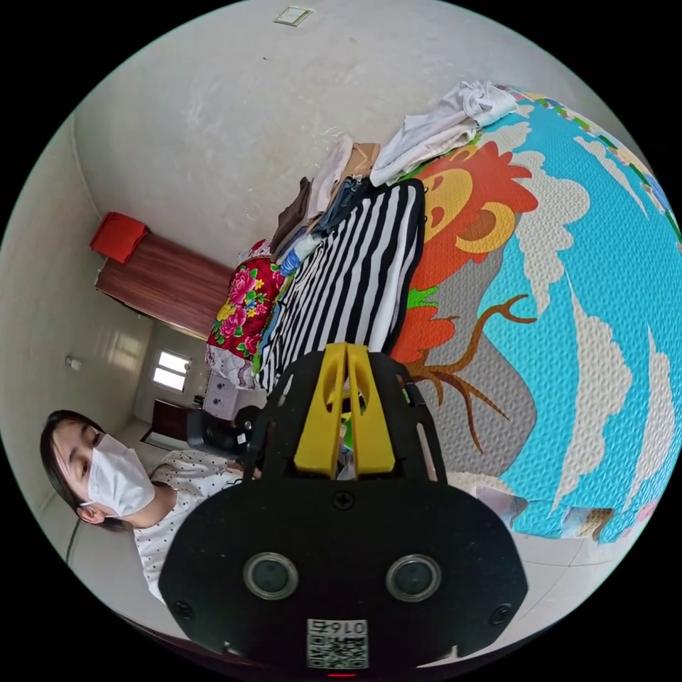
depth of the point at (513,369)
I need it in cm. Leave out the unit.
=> 13.3
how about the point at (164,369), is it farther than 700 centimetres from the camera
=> no
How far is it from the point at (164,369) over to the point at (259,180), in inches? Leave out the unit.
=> 177.1
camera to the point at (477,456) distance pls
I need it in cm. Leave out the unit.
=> 13.6
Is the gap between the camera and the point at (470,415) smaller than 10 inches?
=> yes
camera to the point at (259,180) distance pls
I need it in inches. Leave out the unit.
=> 34.9
